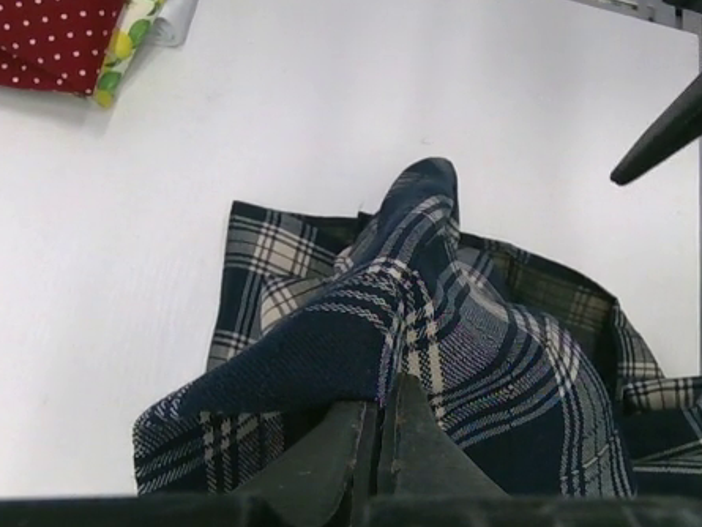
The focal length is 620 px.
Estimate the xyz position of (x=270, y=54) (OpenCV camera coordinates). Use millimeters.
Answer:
(-64, -170, 527)

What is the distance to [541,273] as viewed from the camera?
462 millimetres

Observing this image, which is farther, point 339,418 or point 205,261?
point 205,261

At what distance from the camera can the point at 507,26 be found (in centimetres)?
56.4

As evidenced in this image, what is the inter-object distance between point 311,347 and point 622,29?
57.1 centimetres

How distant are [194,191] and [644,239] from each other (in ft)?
1.165

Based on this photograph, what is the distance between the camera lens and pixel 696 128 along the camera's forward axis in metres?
0.158

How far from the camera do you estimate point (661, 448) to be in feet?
1.088

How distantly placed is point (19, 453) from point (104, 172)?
0.660 feet

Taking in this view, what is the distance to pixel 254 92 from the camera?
51.0cm

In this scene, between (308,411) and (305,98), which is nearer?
(308,411)

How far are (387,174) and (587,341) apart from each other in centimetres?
20.0

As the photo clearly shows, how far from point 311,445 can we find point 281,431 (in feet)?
0.112

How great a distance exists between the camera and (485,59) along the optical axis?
546 millimetres

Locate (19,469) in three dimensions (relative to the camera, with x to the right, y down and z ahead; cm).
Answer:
(-20.2, 12.6, 38.5)

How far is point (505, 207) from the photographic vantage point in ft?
1.598

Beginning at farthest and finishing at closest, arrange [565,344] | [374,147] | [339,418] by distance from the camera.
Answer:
[374,147] → [565,344] → [339,418]

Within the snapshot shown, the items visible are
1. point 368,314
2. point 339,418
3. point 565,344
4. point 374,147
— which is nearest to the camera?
point 339,418

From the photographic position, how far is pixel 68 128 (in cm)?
48.4

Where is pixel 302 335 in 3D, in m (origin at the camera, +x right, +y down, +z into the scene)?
(-0.010, 0.015, 0.132)

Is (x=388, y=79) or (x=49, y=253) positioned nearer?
(x=49, y=253)

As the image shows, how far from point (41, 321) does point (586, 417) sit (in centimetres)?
35.9

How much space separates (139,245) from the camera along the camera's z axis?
17.75 inches
